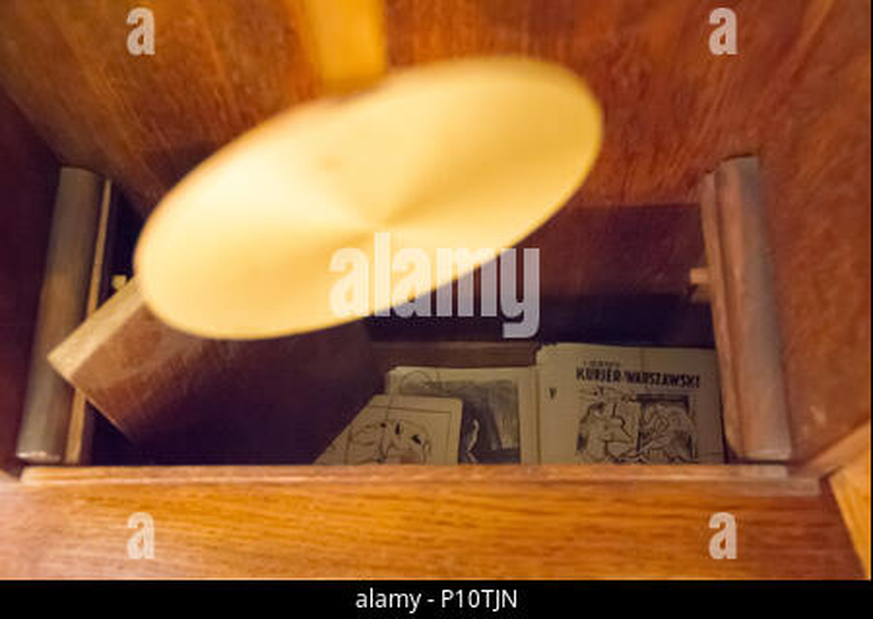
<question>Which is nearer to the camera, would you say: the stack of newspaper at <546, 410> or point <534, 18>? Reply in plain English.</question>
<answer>Point <534, 18> is the nearer one.</answer>
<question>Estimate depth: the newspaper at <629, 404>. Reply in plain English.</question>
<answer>The depth is 1.73 m.</answer>
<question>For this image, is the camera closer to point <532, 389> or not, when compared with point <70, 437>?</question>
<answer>No</answer>
